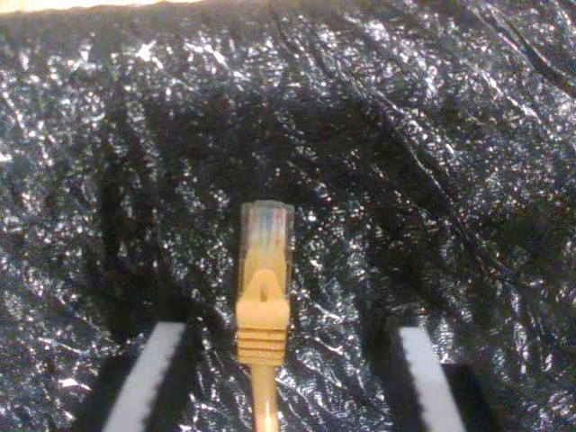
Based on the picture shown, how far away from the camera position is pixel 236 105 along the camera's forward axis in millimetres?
124

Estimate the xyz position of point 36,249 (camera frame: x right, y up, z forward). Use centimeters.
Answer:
(-5.9, -0.8, 12.7)

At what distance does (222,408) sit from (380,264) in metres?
0.058

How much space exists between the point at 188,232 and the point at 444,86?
0.228 ft

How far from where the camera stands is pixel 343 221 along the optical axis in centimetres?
13.6

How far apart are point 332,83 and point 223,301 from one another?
0.060m

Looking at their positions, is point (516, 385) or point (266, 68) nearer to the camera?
point (266, 68)

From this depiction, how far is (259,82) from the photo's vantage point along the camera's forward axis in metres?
0.123

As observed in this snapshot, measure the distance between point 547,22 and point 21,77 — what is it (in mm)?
118

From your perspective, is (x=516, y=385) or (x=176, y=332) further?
(x=516, y=385)

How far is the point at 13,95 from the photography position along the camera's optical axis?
11.6cm

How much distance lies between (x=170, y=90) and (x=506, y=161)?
0.083 metres

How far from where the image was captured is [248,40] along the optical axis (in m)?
0.121

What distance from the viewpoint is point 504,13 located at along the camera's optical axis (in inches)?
5.00

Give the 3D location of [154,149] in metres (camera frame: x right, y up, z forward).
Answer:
(-0.032, 0.014, 0.124)

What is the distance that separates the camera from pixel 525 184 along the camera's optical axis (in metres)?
0.140

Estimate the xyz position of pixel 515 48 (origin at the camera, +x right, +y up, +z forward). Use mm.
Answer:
(52, 39, 129)

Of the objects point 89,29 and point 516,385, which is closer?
point 89,29

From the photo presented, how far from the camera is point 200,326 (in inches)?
5.53

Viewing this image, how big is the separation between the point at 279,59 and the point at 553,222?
8.3 cm

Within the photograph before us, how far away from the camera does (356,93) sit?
127mm
